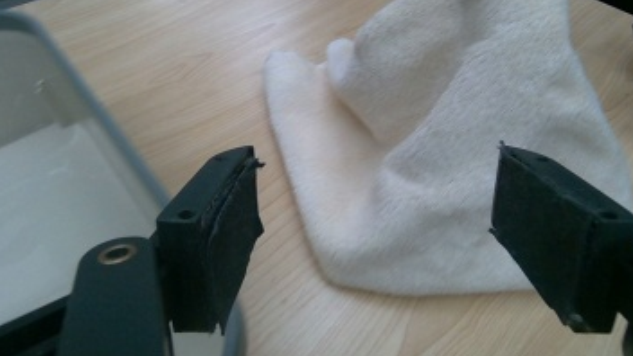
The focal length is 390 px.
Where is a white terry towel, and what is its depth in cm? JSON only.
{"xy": [385, 96], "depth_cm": 25.9}
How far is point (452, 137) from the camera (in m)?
0.219
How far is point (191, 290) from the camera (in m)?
0.071
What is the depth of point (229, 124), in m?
0.296
